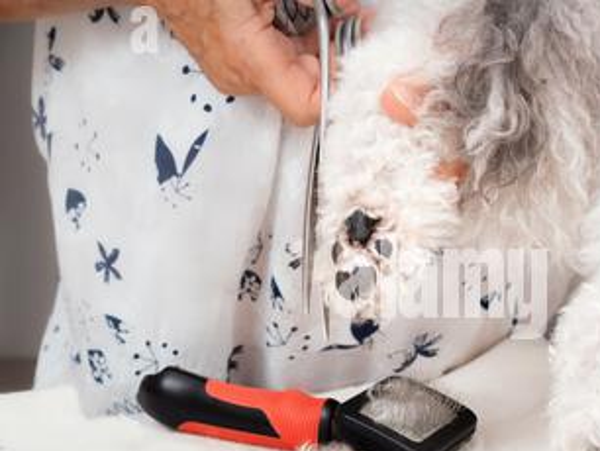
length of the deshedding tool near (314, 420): 168 millimeters
